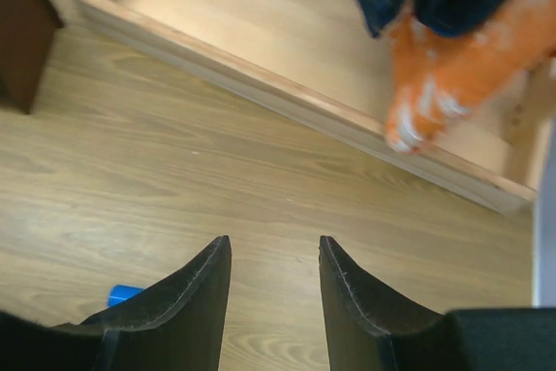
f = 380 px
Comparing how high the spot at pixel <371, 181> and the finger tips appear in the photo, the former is higher.
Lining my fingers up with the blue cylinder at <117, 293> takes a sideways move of 15.7 centimeters to the left.
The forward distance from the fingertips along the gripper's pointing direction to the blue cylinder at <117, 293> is 8.0 centimeters.
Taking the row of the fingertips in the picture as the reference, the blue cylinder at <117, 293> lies below it.
